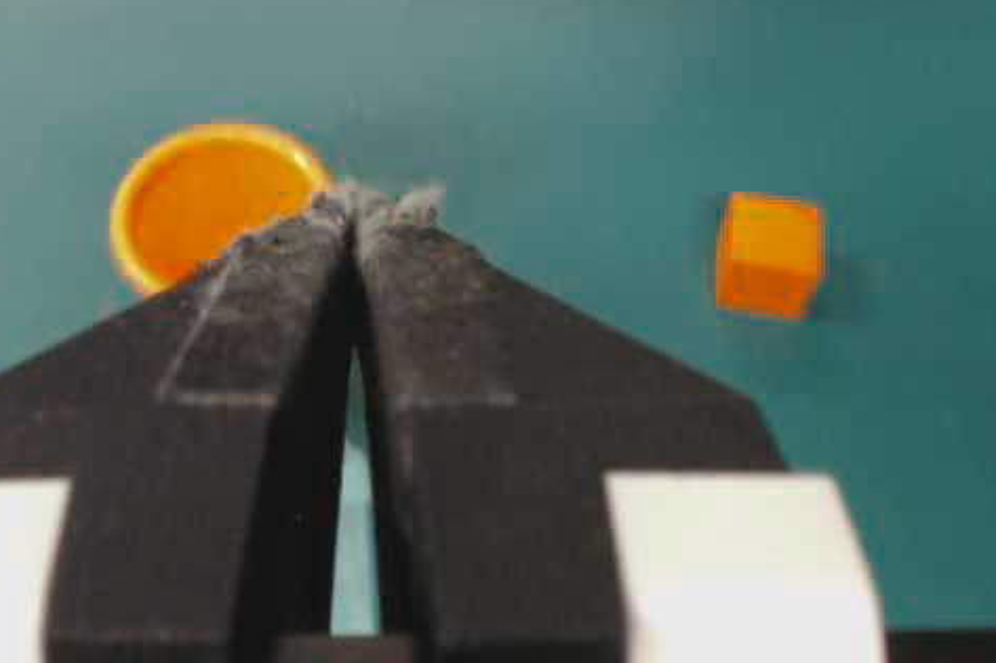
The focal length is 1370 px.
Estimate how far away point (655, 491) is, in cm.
8.0
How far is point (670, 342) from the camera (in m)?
0.41
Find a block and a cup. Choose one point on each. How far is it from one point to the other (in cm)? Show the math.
Block: at (769, 255), depth: about 40.5 cm
Cup: at (209, 203), depth: about 38.6 cm
Gap across the image: about 16.4 cm
Depth gap = 40.5 - 38.6 = 1.9 cm
Distance = sqrt(gap across the image^2 + depth gap^2) = sqrt(16.4^2 + 1.9^2) = 16.5 cm
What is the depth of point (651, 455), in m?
0.08
